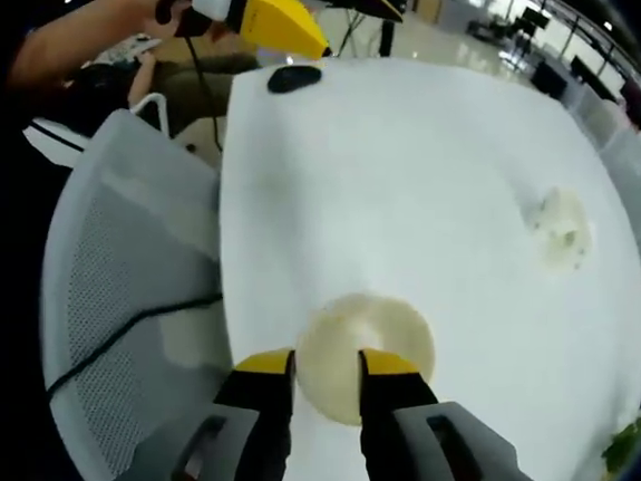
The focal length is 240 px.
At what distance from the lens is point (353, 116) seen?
31.7 cm

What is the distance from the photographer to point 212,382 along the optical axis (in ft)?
0.64

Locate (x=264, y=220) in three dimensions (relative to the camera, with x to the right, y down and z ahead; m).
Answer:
(-0.060, -0.022, 0.252)

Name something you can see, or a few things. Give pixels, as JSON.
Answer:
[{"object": "chair", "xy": [122, 298]}]

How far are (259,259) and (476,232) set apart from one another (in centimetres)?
25.1

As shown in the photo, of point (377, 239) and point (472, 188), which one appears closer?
point (377, 239)

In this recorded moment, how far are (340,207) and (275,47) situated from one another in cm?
18.9

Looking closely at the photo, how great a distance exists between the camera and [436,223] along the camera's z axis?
24.5cm

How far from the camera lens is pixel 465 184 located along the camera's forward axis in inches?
10.51

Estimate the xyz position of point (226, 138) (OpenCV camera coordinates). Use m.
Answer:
(-0.139, -0.151, 0.309)

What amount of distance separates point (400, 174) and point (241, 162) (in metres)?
0.20

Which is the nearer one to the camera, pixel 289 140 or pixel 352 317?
pixel 352 317

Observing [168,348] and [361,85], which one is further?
[361,85]

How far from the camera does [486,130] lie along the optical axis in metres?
0.32

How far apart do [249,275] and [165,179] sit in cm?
14.1

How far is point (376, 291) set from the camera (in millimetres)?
219

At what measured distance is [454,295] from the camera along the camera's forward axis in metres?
0.21

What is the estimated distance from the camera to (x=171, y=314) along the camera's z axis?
0.19m
